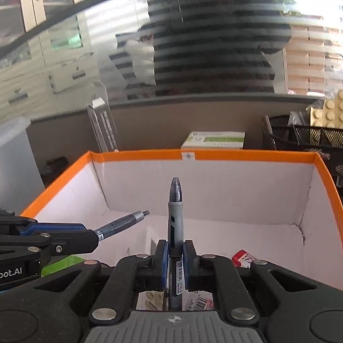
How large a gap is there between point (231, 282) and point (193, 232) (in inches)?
8.85

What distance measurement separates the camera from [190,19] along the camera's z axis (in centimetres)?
30.8

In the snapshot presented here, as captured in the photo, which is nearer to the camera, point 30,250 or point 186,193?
point 30,250

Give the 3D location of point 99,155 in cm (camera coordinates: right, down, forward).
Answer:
(-9.6, -2.3, 30.3)

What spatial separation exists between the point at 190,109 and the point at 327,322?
1.211ft

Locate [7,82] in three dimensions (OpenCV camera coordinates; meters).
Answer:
(-0.449, -0.254, 0.500)

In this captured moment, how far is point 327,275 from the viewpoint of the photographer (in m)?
0.142

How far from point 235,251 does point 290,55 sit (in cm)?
28.7

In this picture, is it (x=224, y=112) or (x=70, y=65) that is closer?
(x=224, y=112)

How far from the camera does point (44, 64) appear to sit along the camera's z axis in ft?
1.424

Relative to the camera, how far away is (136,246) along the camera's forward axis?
11.32 inches

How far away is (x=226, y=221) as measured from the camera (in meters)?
0.296

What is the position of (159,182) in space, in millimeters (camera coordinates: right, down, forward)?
(-15, 13, 296)

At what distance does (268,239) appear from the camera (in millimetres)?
257

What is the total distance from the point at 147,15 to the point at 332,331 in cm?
41.7

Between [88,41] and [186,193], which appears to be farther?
[88,41]

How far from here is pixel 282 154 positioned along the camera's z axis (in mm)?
227

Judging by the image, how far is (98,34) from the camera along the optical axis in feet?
1.196

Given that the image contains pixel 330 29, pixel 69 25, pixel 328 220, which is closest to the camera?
pixel 328 220

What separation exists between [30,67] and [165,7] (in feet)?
1.145

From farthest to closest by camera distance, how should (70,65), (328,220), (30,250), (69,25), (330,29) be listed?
1. (70,65)
2. (69,25)
3. (330,29)
4. (328,220)
5. (30,250)

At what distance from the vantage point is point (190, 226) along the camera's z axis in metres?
0.301

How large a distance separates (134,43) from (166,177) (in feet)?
0.798
